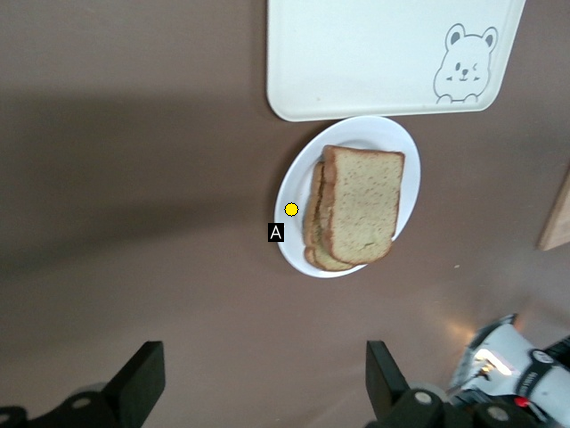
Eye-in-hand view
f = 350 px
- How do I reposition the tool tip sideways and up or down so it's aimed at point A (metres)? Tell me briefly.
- Translate 0.015 m to the right and 0.049 m up.
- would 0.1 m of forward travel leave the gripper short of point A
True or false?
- true
